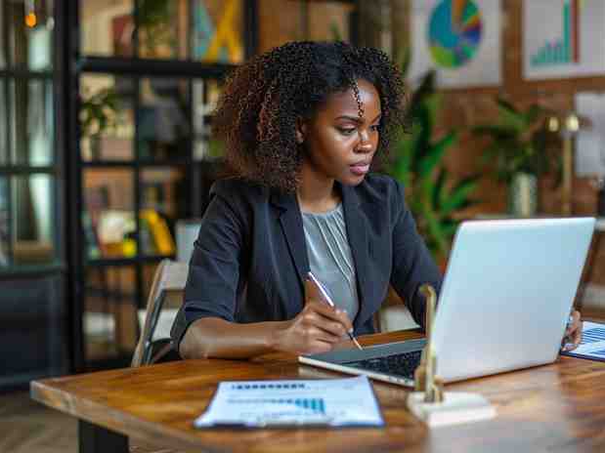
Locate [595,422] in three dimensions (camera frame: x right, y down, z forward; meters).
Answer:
(0.40, 0.27, 1.33)

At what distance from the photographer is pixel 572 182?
5707 mm

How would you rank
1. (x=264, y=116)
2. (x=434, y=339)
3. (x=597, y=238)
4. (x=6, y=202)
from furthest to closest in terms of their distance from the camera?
(x=597, y=238), (x=6, y=202), (x=264, y=116), (x=434, y=339)

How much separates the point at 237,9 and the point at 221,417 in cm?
427

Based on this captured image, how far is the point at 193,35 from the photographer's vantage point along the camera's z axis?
521 centimetres

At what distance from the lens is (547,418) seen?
4.45 feet

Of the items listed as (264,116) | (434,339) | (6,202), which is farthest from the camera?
(6,202)

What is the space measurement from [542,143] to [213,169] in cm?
186

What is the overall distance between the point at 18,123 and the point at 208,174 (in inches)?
41.2

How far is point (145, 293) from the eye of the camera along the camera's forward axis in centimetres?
506

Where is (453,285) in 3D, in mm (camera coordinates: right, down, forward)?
(217, 85, 1418)

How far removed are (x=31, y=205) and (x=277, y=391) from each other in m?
3.50

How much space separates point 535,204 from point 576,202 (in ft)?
0.88

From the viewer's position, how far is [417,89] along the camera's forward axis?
234 inches

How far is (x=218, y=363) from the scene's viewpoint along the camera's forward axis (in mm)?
1765

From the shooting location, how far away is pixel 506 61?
19.8 ft

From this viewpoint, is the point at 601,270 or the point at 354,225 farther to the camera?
the point at 601,270

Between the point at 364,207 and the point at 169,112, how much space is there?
3.05m

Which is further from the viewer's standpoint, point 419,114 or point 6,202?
point 419,114

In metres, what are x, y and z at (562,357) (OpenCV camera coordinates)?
(0.47, 0.24, 1.79)

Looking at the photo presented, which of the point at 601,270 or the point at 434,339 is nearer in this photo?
the point at 434,339

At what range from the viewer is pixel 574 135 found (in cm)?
549

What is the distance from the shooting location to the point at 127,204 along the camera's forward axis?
5.05 metres
